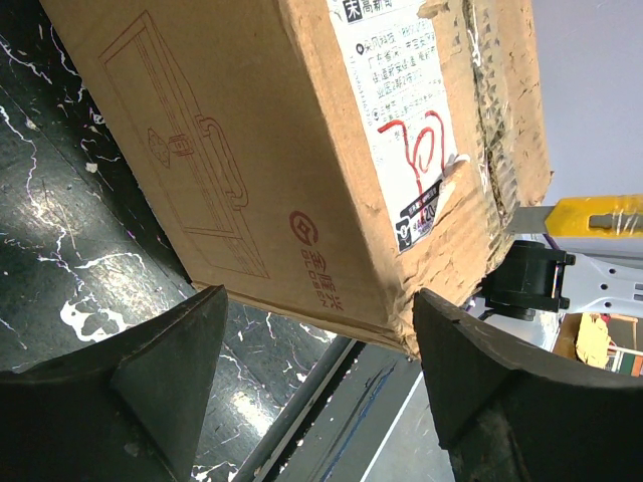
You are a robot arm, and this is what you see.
**Question:** How far in front of the end effector tip, along its axis, is the box at (334, 156)? I need it in cm.
**Answer:** Approx. 1.6 cm.

**Question:** Whether the label at (389, 45) is to the gripper's right. Reply YES or NO.
**Answer:** YES.

**Question:** How far is the label at (389, 45) in front of your fingers, counting only the direction they point? I need it in cm.
**Answer:** Approx. 5.2 cm.

**Question:** For the box at (334, 156), what's the left/right correction for the gripper? I need it in cm.
**Answer:** 0.5 cm to the right.

